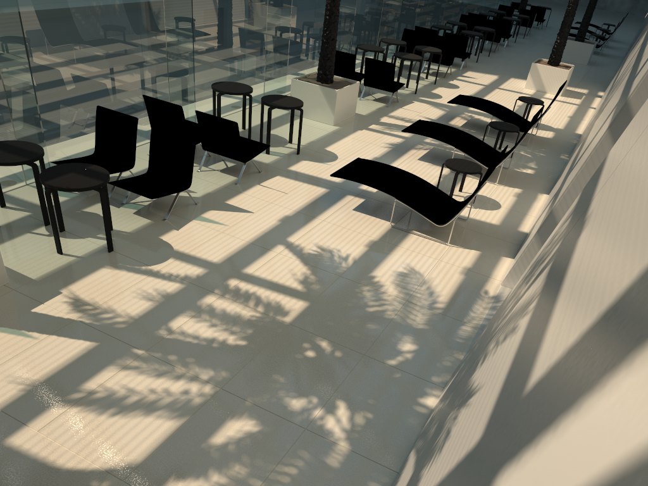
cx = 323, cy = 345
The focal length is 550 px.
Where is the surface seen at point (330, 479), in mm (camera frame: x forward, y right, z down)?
(4027, 44, 980)

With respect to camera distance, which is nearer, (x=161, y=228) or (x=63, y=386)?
(x=63, y=386)

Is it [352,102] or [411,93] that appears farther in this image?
[411,93]

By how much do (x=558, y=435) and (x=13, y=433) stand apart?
4041 millimetres

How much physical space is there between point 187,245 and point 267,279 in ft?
3.72

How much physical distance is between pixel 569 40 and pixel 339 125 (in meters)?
13.5

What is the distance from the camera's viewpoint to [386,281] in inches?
249

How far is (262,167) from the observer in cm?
858

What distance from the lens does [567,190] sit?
5.67 meters

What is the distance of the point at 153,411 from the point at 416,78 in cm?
1338

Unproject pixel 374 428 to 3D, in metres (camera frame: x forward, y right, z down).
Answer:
(4.49, 0.41, 0.67)

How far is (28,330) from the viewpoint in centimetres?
495

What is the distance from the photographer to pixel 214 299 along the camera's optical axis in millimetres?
5650

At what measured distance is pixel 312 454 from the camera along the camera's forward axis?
4196 millimetres

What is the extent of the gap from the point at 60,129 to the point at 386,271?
15.6 ft

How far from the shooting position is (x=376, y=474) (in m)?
4.11

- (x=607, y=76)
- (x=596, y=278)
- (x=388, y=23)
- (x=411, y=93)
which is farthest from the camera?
(x=607, y=76)

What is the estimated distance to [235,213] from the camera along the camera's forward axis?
7226 mm

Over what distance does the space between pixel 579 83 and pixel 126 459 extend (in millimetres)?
17909

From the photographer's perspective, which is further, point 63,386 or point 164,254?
point 164,254

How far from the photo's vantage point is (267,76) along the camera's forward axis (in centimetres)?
1097

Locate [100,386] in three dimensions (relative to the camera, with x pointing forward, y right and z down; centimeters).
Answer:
(450, -182, 34)

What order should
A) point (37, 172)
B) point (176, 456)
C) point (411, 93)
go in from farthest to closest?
point (411, 93) > point (37, 172) > point (176, 456)
